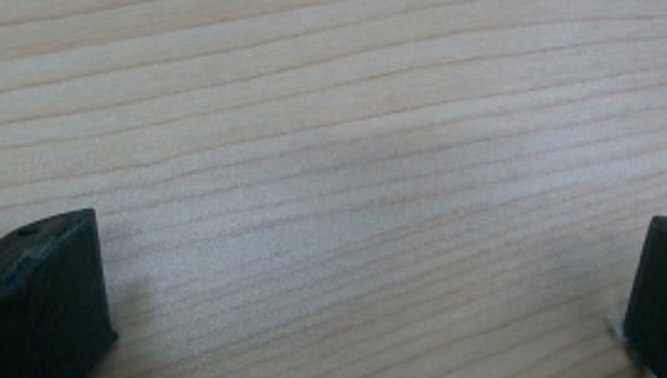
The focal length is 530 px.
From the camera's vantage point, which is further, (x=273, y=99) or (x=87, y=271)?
(x=273, y=99)

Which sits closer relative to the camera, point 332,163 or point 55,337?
point 55,337

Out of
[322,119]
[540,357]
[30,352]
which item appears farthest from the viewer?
[322,119]

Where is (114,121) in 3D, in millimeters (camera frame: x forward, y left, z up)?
(113, 47, 14)

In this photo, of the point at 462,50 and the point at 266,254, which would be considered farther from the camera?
the point at 462,50

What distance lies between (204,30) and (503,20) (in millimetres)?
72

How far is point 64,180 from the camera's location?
0.348ft

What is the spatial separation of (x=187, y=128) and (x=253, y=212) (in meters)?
0.025

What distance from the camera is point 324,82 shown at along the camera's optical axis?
0.396 ft

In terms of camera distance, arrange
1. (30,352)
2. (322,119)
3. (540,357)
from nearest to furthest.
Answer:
1. (30,352)
2. (540,357)
3. (322,119)

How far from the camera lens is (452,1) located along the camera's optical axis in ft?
0.439

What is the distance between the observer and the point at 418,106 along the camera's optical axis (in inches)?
4.67

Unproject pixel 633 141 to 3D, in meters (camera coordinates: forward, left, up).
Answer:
(0.117, -0.065, 0.010)

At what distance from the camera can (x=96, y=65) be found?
0.394 ft

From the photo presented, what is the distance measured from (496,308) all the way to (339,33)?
0.072 meters

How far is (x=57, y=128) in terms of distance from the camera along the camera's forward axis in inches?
4.40

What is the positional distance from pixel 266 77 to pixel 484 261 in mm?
62

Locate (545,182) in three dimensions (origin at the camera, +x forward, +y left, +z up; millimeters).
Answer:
(111, -44, 1)

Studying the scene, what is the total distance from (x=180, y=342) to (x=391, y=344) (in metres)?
0.038

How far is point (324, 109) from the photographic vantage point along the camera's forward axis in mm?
117

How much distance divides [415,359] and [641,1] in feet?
0.353

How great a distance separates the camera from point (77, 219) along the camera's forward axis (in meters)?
0.074

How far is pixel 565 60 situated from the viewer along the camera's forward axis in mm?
127
